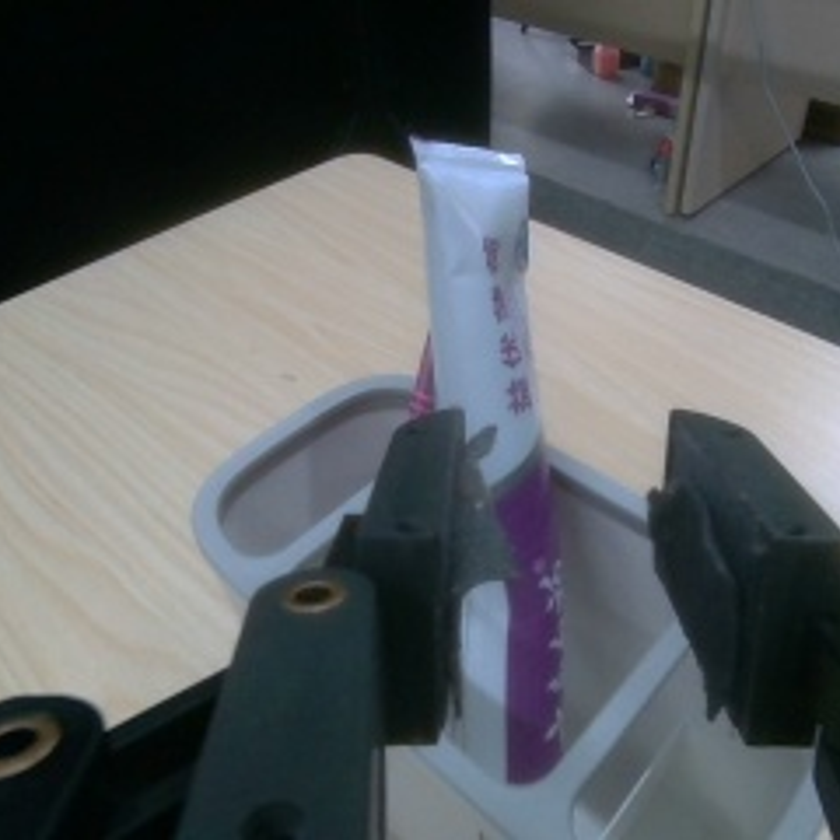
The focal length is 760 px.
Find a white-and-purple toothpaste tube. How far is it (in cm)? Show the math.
Position in the image: (474, 180)
Opposite edges: (473, 148), (515, 780)
Span in pixels = sqrt((515 - 473)^2 + (780 - 148)^2) = 633 px
Real span: about 12.5 cm
Distance = focal length * real span / span in pixels = 760 * 12.5 / 633 = 15.0 cm
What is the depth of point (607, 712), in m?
0.145
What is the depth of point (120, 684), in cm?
27.2
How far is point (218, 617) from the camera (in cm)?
29.2
